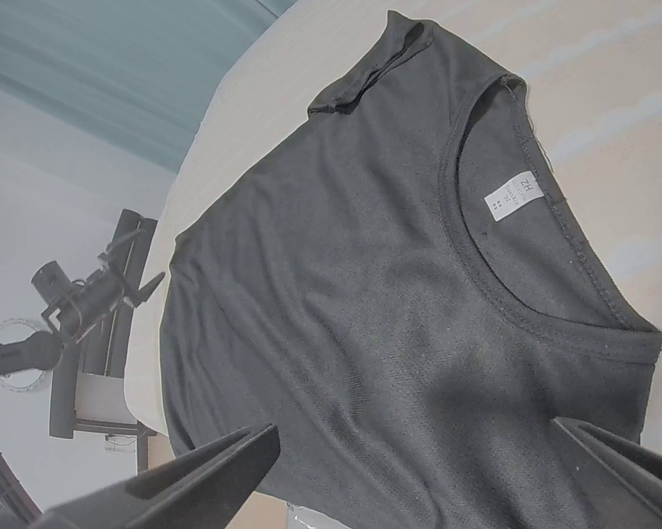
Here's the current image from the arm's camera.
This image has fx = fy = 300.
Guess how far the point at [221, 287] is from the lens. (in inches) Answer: 15.0
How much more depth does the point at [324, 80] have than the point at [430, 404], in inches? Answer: 9.5
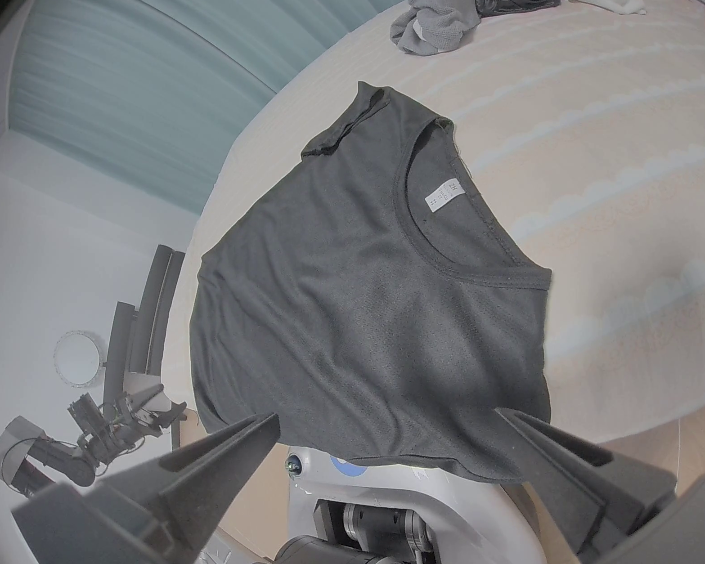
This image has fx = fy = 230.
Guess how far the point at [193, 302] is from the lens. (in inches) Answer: 22.0
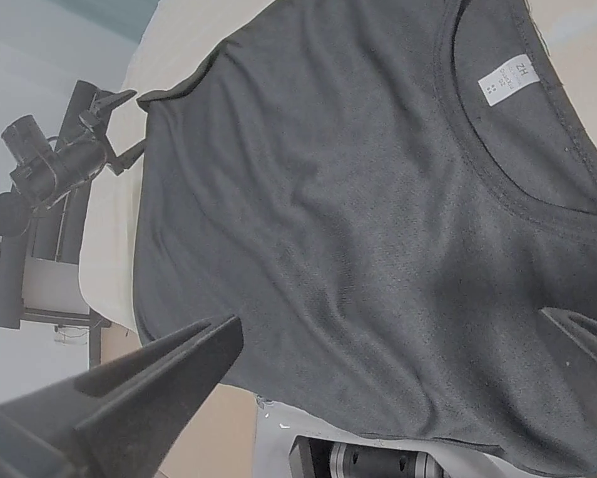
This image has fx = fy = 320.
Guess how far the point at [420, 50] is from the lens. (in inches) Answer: 6.8
